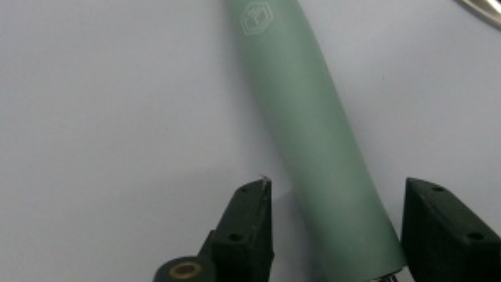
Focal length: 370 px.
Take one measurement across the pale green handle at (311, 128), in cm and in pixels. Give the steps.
Real size: about 2.2 cm
Opposite edges: (277, 142), (344, 115)
Apparent size = sqrt((344 - 277)^2 + (142 - 115)^2) = 72 px
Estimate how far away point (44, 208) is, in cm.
12.1
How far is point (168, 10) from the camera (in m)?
0.14
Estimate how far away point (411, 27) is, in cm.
14.3
